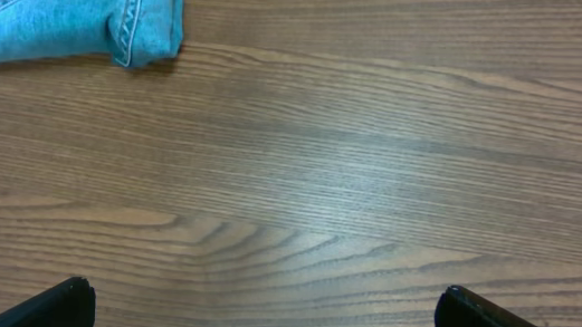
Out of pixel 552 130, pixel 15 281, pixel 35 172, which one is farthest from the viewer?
pixel 552 130

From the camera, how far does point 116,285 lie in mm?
283

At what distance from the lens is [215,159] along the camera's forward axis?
0.310 meters

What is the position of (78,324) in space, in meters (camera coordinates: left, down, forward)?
(0.052, 0.040, 0.085)

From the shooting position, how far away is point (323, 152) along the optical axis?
0.316m

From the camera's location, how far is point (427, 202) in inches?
12.25

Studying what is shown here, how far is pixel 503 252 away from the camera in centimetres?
30.5

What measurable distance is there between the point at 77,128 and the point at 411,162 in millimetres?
294

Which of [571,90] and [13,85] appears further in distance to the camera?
[571,90]

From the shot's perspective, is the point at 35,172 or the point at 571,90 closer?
the point at 35,172

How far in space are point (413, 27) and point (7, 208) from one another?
1.303 feet

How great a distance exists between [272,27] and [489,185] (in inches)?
9.38

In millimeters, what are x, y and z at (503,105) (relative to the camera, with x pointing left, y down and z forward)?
(-188, -52, 334)

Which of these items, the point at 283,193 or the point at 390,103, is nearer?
the point at 283,193

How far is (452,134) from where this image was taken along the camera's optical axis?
1.068 feet

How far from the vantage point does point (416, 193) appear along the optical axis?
0.312m

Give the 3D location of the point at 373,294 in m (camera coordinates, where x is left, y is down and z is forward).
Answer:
(-0.066, 0.104, 0.292)

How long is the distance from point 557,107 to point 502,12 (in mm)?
102

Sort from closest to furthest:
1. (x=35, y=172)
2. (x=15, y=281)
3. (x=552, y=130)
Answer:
(x=15, y=281) < (x=35, y=172) < (x=552, y=130)

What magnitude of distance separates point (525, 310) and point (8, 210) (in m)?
0.434

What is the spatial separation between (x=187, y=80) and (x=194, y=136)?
0.177 feet

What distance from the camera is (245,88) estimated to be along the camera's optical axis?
326 mm

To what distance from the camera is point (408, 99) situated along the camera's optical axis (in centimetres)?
33.1
